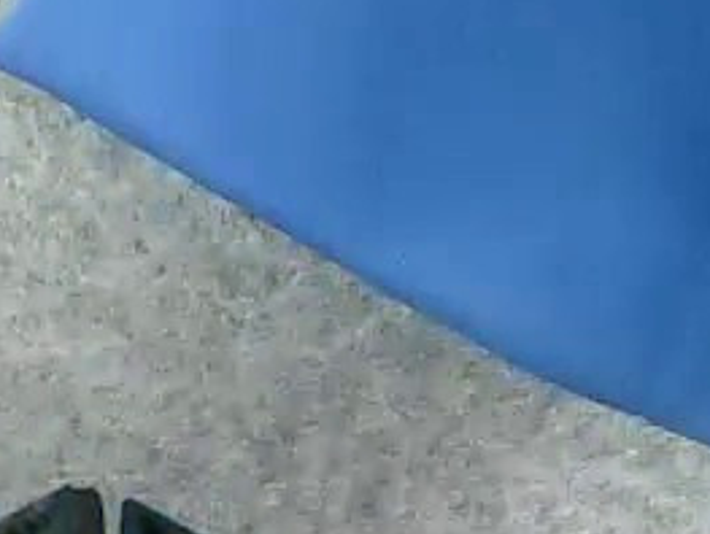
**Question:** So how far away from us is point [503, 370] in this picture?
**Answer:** roughly 22.2 centimetres

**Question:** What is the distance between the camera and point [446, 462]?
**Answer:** roughly 22.9 centimetres

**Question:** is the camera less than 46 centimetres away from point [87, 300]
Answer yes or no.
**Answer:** yes

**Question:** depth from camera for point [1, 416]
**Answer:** roughly 21.7 centimetres

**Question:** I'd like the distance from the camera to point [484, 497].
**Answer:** roughly 23.3 centimetres

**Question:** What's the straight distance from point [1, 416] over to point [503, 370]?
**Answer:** roughly 9.2 centimetres

